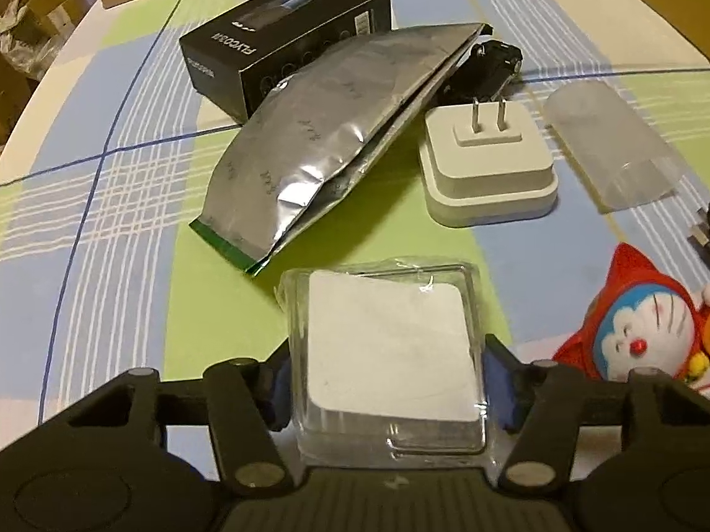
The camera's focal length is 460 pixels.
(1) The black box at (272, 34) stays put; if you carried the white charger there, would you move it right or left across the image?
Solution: Left
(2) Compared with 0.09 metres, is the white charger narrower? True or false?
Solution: True
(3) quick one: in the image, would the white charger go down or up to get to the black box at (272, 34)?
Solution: Up
